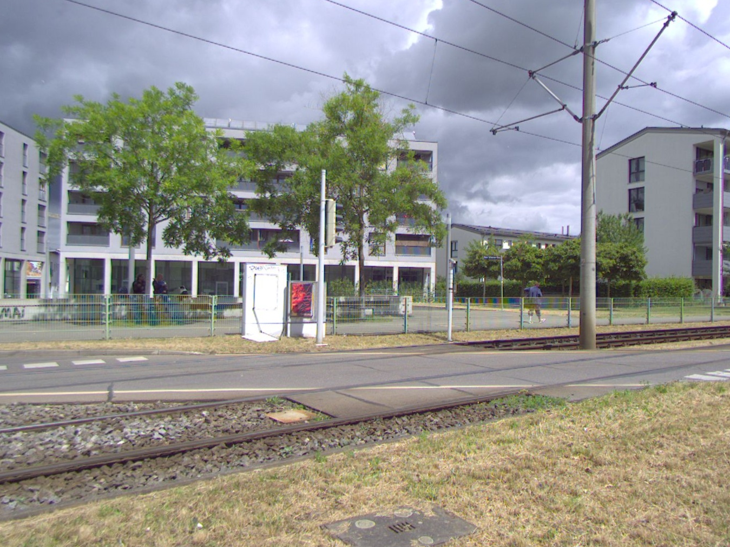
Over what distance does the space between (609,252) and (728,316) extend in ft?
27.0

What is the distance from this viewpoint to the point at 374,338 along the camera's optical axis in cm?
1431

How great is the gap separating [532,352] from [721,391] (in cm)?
417

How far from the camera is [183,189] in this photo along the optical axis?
15979mm

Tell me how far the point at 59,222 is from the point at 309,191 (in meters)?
40.2

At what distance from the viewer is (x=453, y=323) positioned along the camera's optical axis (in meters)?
17.9

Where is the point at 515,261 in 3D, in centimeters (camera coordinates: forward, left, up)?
(3492, -976, 72)

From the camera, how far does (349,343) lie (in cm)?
1295

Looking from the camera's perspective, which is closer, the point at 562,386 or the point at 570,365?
the point at 562,386

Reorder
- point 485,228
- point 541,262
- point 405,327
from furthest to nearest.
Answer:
point 485,228 > point 541,262 > point 405,327

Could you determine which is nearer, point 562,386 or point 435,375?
point 562,386

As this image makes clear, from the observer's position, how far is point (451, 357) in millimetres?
9939

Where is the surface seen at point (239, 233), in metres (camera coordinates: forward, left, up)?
(18.43, 4.39, 1.33)

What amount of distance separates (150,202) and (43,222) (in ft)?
165

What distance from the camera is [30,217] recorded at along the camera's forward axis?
55650 mm

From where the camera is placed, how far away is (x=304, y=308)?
14.5 metres

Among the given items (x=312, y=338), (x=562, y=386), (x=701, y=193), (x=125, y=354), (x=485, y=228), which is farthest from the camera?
(x=485, y=228)

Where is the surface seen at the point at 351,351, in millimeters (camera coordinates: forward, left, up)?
(10591, 278, -1494)

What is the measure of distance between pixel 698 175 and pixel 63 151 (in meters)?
49.6

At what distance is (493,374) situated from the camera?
822 cm

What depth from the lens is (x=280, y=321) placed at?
1419 centimetres

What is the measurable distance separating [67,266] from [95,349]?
46434mm
